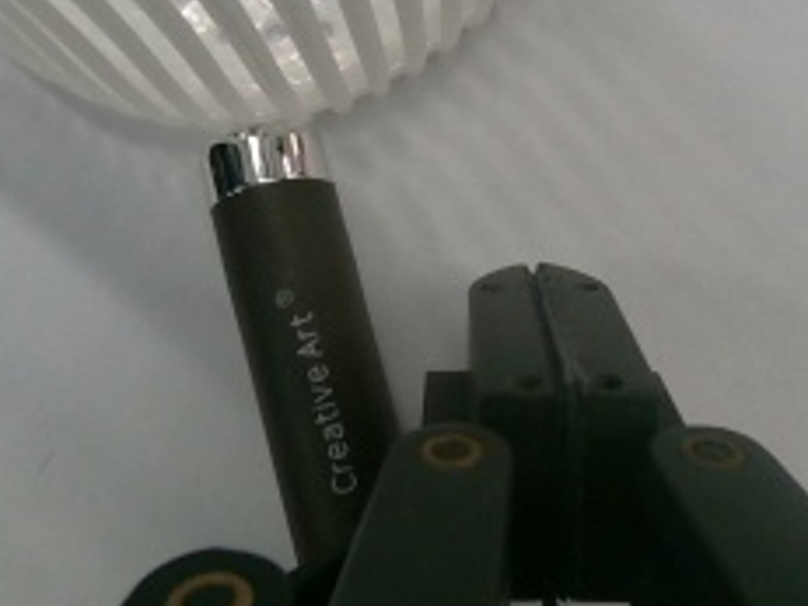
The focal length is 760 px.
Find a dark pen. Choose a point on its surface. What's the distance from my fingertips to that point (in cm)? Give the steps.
Where the fingertips would meet: pixel (524, 337), depth ≈ 11.2 cm
Dark pen: pixel (299, 331), depth ≈ 10.3 cm
Forward = object depth - fingertip depth = 10.3 - 11.2 = -0.9 cm
Right of the fingertips ≈ -3.1 cm
Down from the fingertips ≈ -0.1 cm
Distance = √(forward² + right² + down²) = √((-0.9)² + (-3.1)² + (-0.1)²) = 3.2 cm
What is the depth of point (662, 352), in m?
0.12
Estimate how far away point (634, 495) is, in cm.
7.5
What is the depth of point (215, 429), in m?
0.12
